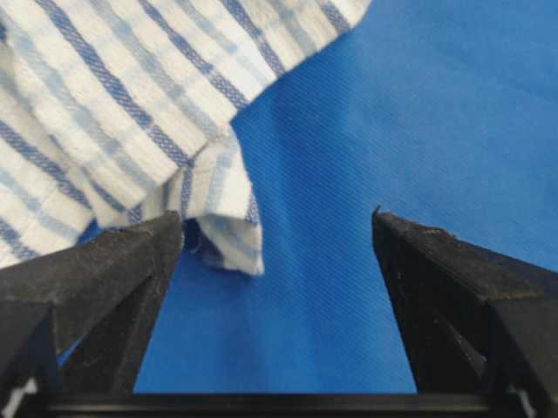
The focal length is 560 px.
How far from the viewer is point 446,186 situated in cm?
20.9

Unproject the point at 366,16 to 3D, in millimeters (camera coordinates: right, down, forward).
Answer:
(38, -73, 215)

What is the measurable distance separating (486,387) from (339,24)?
154mm

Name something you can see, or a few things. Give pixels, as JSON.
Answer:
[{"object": "towel", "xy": [113, 113]}]

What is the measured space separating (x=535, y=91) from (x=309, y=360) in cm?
13.6

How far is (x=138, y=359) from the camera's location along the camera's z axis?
0.440 feet

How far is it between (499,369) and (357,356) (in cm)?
11.7

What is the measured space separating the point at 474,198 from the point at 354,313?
63mm

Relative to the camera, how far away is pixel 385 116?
8.32 inches

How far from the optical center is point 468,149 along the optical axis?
0.693 feet

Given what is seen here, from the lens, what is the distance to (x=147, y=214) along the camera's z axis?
0.620 feet

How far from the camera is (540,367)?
83mm

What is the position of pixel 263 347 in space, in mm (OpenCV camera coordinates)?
(-2, 52, 200)

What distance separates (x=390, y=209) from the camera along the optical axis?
0.680 ft

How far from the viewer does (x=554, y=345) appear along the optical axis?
8.6cm
